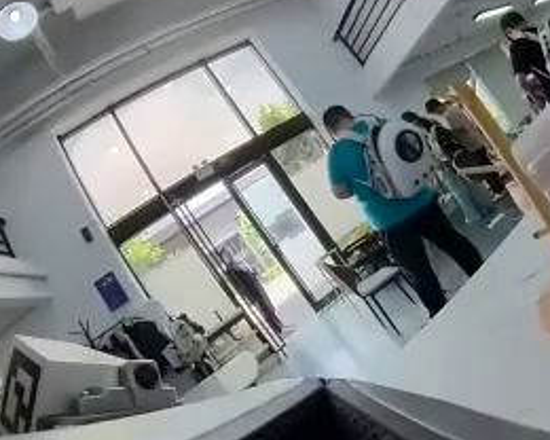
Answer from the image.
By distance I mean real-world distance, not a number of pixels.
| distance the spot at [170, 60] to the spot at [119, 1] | 1.14 metres |
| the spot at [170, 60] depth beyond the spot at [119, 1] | 0.84 metres |
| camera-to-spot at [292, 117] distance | 4.94 metres |
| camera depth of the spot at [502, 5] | 3.59 metres |
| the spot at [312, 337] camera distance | 3.68 metres |
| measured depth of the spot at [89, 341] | 3.37 metres |
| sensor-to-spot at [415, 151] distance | 1.57 metres |
